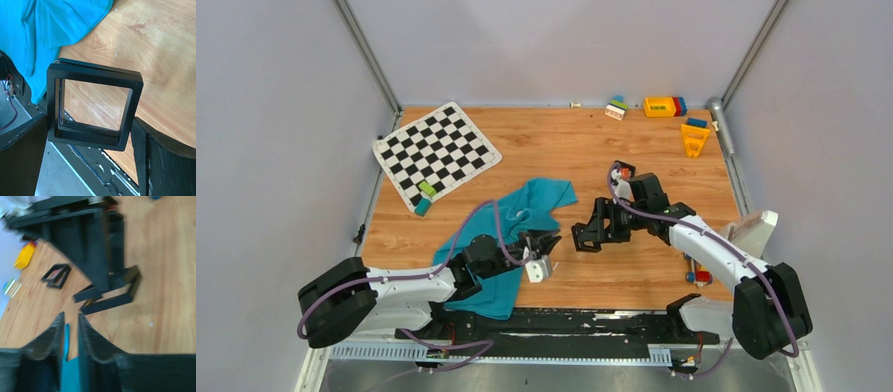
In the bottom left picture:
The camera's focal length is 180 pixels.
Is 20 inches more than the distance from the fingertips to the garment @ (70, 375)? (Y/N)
Y
